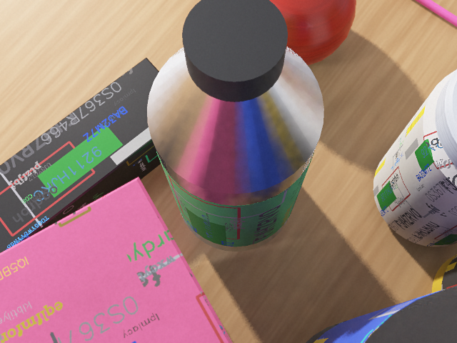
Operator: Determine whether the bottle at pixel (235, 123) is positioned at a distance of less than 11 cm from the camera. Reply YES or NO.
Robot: NO
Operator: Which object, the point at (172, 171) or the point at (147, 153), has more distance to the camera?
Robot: The point at (147, 153)
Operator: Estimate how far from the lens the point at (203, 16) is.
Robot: 16.1 cm
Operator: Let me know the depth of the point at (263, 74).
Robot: 15.5 cm
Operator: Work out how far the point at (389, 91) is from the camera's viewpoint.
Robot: 33.5 cm
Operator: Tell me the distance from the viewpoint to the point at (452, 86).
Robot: 21.1 cm
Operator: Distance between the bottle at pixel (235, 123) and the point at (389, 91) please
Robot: 18.7 cm
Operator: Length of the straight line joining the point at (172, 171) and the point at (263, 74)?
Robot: 6.3 cm
